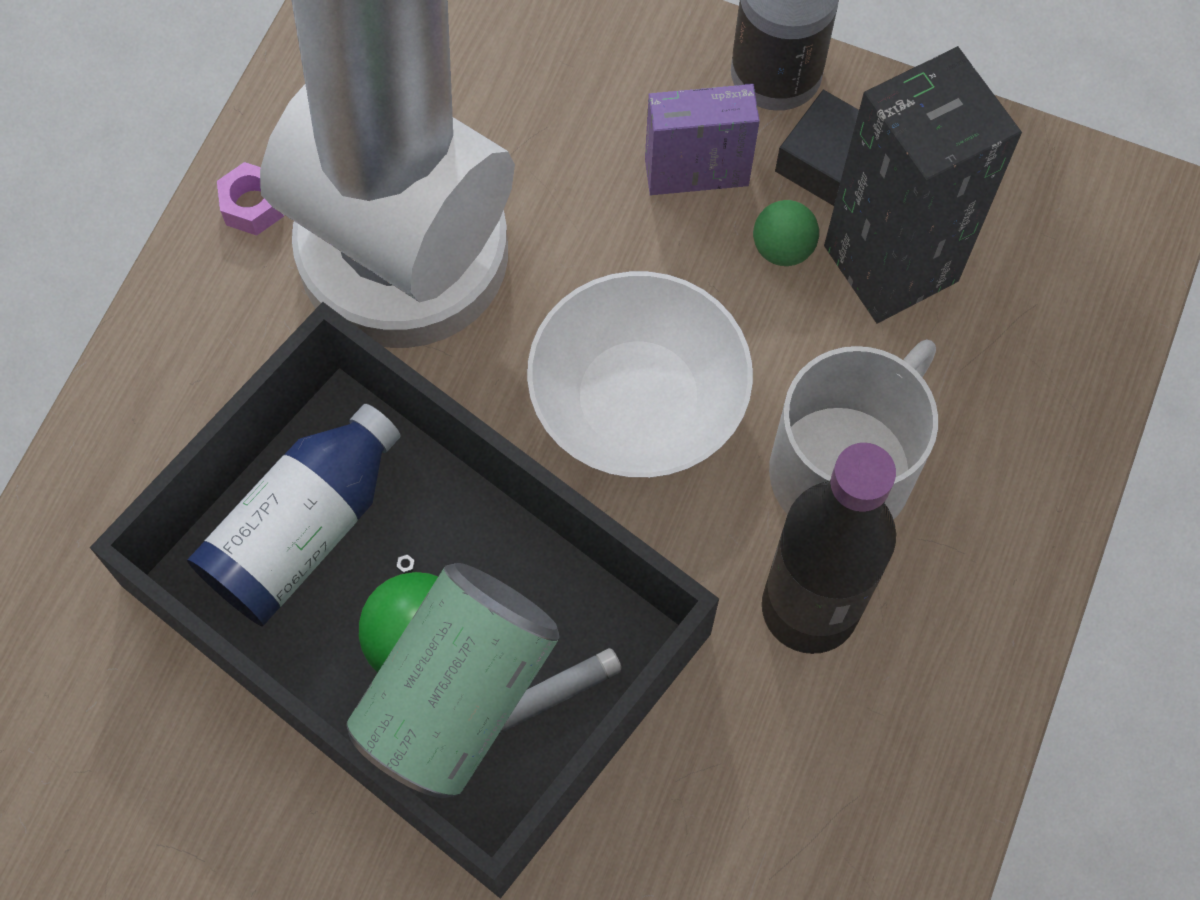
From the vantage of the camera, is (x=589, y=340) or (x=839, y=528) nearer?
(x=839, y=528)

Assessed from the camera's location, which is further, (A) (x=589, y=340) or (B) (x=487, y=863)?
(A) (x=589, y=340)

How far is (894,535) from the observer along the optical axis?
95.3 centimetres

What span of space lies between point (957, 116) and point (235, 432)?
45.9 cm

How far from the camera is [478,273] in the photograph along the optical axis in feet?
3.706

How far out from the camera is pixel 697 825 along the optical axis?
1.038 m

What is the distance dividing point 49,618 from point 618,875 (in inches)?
14.83

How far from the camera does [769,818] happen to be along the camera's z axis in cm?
104.0

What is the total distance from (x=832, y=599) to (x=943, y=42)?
1.485 m

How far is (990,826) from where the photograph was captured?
3.408 feet

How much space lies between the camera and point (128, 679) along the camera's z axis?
1068 mm

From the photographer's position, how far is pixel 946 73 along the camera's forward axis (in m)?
1.010

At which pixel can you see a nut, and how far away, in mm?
(243,215), 1160 mm

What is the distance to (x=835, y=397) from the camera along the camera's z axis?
3.656ft

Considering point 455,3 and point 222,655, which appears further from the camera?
point 455,3

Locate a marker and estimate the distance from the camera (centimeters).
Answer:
(564, 686), 104.9 centimeters

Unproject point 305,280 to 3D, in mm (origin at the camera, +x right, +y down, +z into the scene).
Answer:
(-187, -107, 1130)

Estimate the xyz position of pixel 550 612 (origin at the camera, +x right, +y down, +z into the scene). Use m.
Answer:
(-0.030, 0.098, 1.081)

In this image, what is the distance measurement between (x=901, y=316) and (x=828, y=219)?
0.084m
